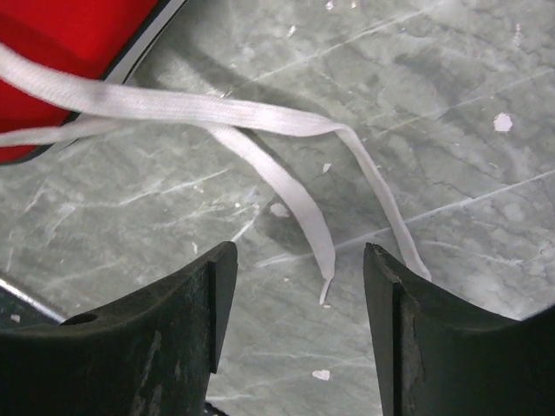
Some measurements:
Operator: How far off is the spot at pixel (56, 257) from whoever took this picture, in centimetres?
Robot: 19.9 centimetres
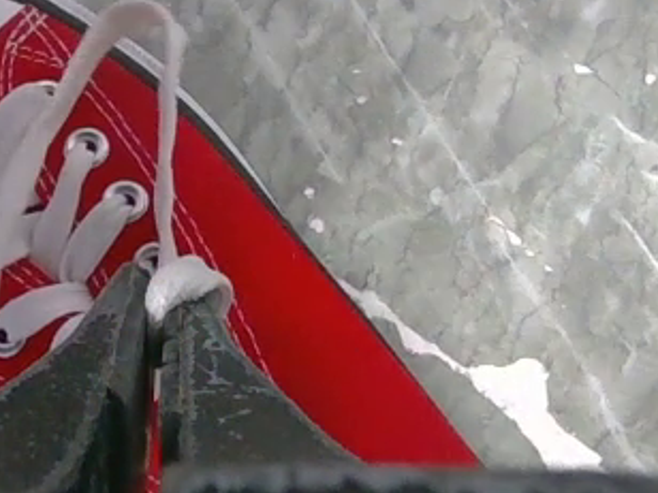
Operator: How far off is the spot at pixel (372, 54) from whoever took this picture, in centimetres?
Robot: 25.1 centimetres
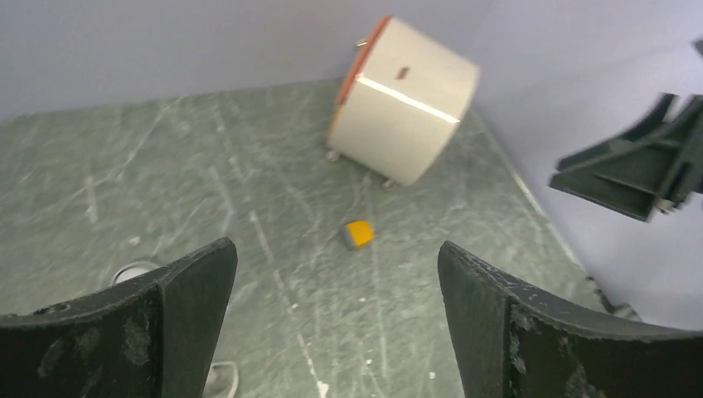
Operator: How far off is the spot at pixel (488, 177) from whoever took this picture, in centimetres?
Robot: 81.6 centimetres
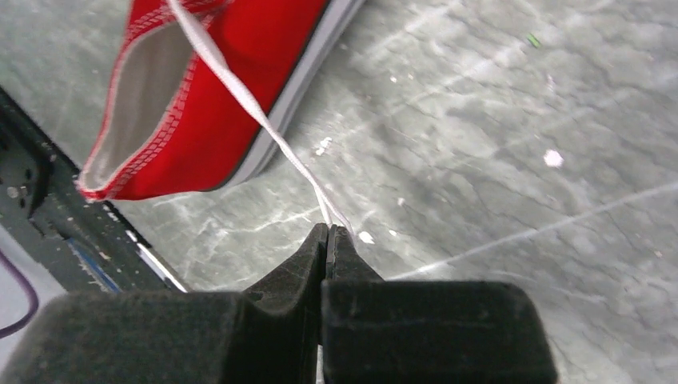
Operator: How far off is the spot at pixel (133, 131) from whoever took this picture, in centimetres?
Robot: 15.3 centimetres
